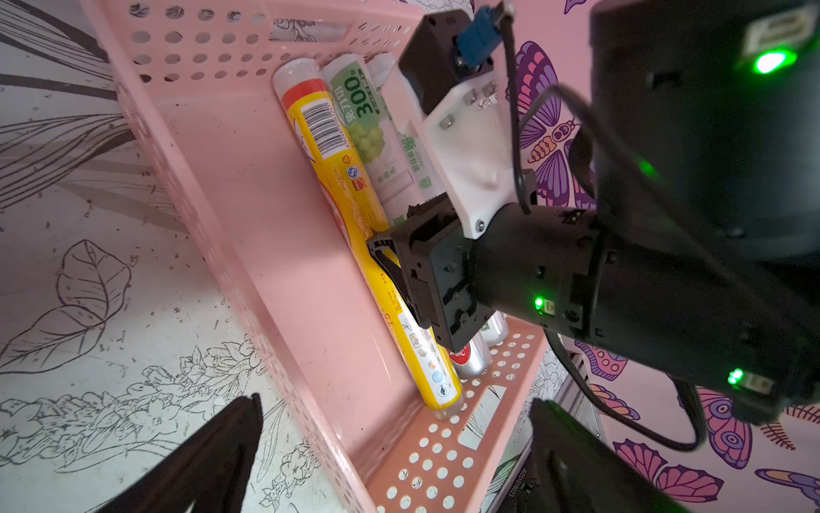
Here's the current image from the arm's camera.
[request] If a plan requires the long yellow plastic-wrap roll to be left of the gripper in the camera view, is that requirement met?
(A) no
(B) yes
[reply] (B) yes
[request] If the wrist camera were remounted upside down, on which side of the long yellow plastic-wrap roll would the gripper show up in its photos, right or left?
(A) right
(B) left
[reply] (B) left
